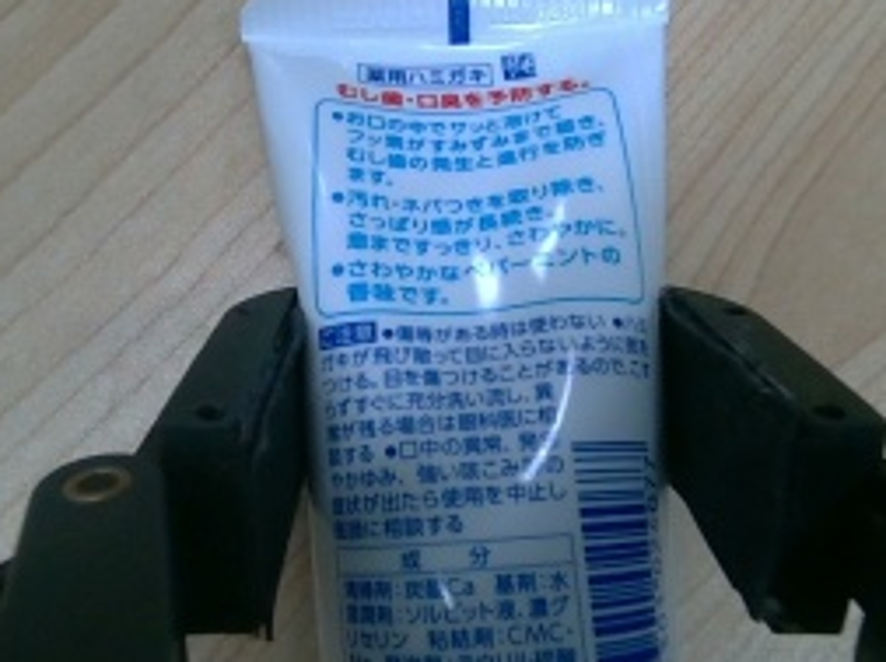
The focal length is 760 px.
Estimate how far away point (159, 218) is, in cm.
11.3
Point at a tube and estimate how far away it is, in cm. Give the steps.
Location: (460, 106)
Opposite edges: (311, 355), (658, 353)
Apparent size = sqrt((658 - 311)^2 + (355 - 353)^2) = 347 px
Real size ≈ 3.8 cm
Depth = focal length * real size / apparent size = 760 * 3.8 / 347 = 8.3 cm
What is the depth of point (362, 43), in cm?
9.3
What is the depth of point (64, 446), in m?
0.110
